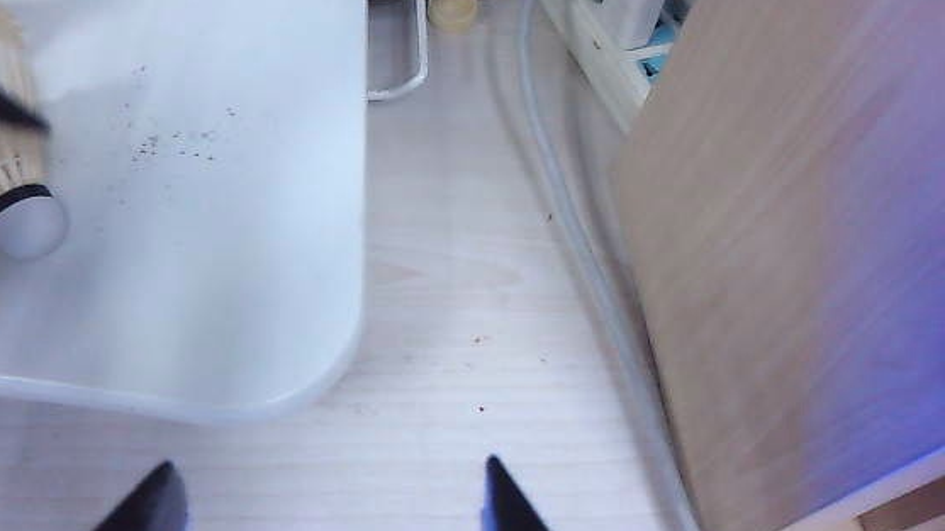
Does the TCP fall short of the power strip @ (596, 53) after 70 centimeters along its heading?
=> No.
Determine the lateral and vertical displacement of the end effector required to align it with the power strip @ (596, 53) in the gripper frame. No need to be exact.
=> 4 inches right / 4 inches down.
